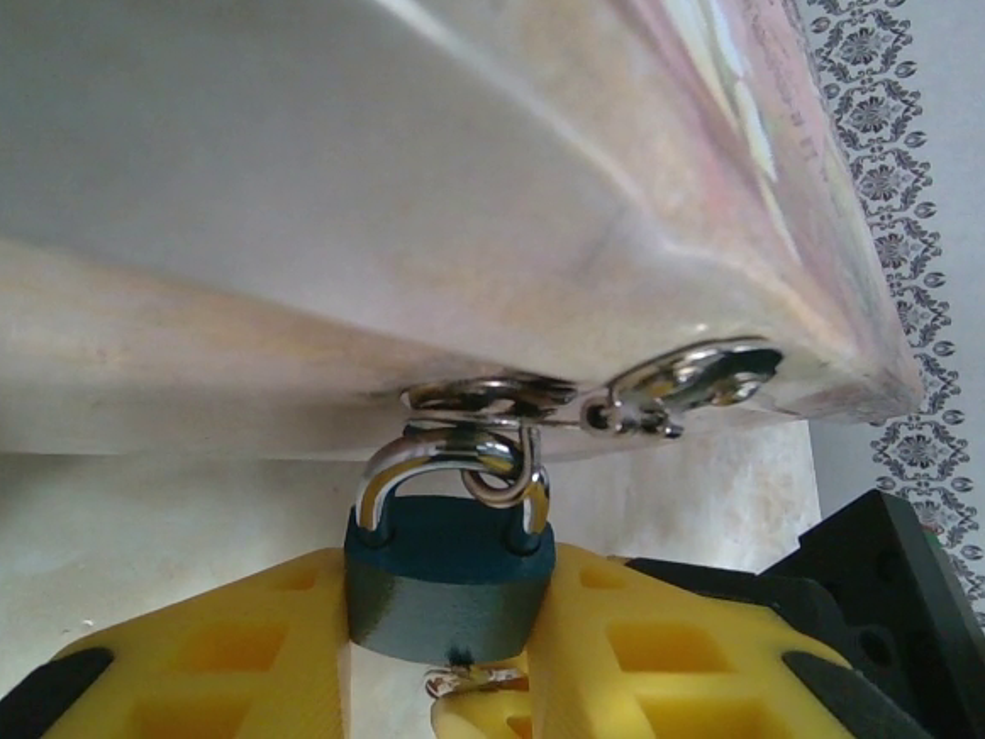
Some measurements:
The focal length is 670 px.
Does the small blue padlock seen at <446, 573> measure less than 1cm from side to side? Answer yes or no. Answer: No.
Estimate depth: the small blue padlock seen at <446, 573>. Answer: Approximately 0.08m.
